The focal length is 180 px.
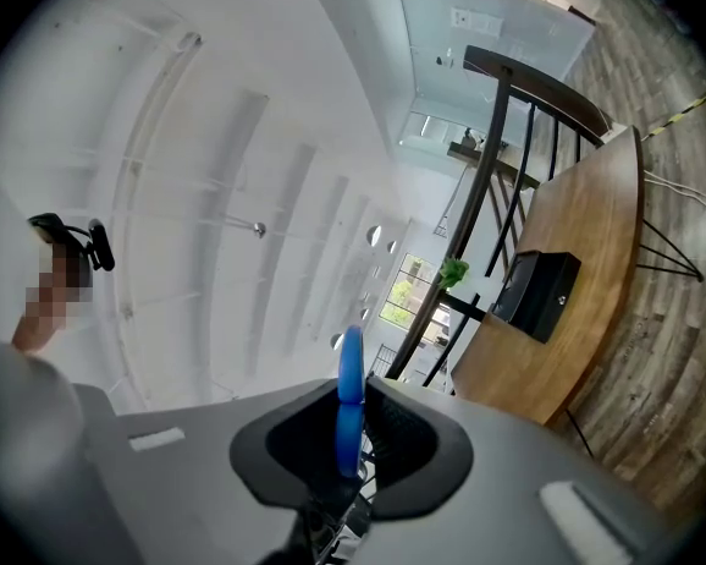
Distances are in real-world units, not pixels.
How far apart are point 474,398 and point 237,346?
13.542ft

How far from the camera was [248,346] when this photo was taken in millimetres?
3697

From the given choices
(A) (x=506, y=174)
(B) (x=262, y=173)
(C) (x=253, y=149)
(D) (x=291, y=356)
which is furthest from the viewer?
(D) (x=291, y=356)

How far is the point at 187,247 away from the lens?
1934mm

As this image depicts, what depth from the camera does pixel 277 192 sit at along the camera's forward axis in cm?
297.5

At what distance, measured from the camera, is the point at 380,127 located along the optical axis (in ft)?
6.556

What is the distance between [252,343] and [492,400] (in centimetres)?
440.5

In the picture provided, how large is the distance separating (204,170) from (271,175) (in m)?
1.153

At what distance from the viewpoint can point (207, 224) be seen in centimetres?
207.2

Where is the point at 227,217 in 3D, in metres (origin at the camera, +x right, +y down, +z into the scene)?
(-1.776, -0.938, 2.284)

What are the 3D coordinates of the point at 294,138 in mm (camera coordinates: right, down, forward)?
(-1022, -2529, 2734)

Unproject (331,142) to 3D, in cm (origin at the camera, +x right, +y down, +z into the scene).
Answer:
(-37.1, -240.0, 275.2)

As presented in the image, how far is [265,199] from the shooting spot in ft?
9.218

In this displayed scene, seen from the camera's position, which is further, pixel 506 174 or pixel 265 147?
pixel 265 147

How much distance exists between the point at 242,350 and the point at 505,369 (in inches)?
172.92

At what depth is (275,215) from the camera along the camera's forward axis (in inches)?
124.26

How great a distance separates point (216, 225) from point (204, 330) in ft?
5.634

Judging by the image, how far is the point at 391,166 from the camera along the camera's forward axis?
3012mm

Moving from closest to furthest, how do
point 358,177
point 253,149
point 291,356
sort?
point 253,149 < point 358,177 < point 291,356

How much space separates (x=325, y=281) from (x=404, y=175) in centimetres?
355.4

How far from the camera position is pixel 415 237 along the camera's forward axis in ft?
23.960

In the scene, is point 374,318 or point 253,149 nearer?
point 253,149

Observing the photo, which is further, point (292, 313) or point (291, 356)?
point (291, 356)
